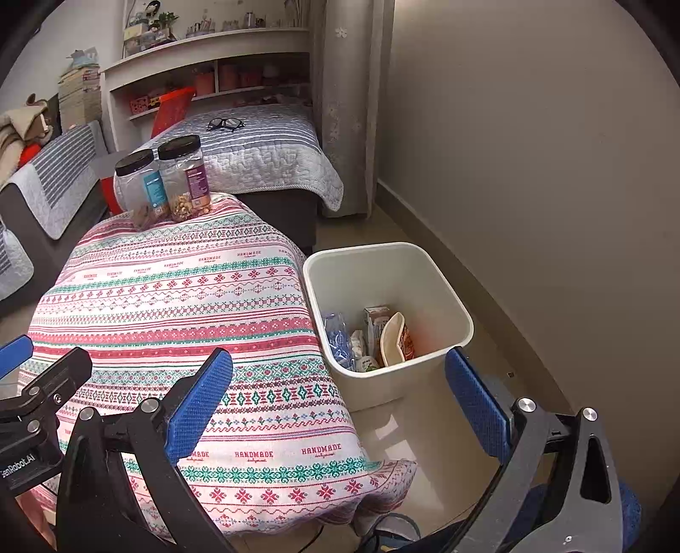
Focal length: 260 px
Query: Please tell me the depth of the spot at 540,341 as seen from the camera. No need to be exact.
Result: The spot at 540,341 sits about 50 cm away.
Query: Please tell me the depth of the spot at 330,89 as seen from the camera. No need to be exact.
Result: The spot at 330,89 sits about 60 cm away.
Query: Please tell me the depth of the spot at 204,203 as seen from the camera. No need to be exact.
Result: The spot at 204,203 sits about 49 cm away.
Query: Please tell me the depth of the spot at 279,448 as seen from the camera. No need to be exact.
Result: The spot at 279,448 sits about 23 cm away.
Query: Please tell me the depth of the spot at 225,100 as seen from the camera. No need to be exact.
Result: The spot at 225,100 sits about 105 cm away.
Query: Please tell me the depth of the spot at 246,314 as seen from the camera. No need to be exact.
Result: The spot at 246,314 sits about 34 cm away.
